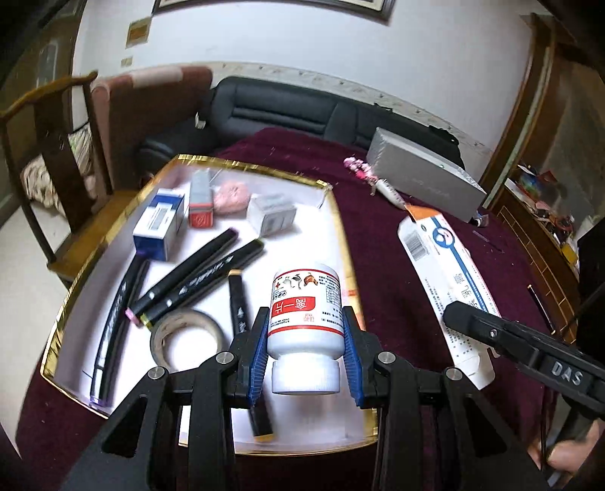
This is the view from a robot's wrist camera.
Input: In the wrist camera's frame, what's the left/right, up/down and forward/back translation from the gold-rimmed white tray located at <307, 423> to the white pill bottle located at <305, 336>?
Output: Left by 0.002 m; up by 0.091 m; back by 0.049 m.
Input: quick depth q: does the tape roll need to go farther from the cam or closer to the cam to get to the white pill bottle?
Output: Closer.
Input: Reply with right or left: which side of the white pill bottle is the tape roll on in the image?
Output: Left.
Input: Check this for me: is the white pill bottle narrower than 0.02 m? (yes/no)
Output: No.
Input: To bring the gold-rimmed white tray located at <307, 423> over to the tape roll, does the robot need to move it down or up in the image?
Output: Up.
